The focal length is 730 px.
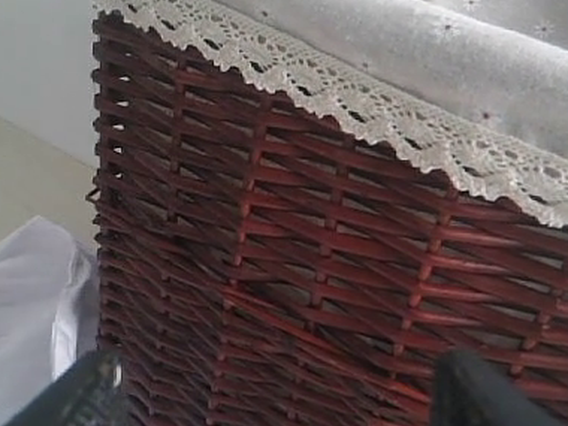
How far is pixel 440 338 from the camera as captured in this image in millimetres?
291

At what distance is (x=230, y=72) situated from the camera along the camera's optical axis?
301 millimetres

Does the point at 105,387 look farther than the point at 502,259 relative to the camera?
No

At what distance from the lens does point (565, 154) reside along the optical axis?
0.785 feet

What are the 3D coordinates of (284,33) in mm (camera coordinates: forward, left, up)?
(279, 0, 68)

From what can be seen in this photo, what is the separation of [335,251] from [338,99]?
0.07m

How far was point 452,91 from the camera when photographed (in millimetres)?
249

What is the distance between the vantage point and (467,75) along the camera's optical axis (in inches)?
9.59

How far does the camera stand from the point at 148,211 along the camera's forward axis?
0.36 m

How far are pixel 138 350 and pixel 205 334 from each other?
0.211ft

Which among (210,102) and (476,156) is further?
(210,102)

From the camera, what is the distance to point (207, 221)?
337 millimetres

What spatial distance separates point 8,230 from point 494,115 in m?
0.55

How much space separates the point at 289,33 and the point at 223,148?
63mm

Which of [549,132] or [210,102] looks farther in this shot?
[210,102]

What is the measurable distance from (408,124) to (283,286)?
0.10 m

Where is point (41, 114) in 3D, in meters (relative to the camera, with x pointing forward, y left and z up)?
(0.811, 0.269, 0.109)

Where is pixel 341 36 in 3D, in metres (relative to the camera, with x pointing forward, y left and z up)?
(0.264, -0.021, 0.064)

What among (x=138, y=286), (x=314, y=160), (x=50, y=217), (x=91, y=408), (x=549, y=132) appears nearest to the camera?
(x=91, y=408)

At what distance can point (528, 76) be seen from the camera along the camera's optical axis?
0.23 m

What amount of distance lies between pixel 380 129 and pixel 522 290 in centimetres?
7.7

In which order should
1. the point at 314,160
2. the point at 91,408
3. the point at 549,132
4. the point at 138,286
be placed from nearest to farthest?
the point at 91,408, the point at 549,132, the point at 314,160, the point at 138,286

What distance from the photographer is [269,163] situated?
1.008ft
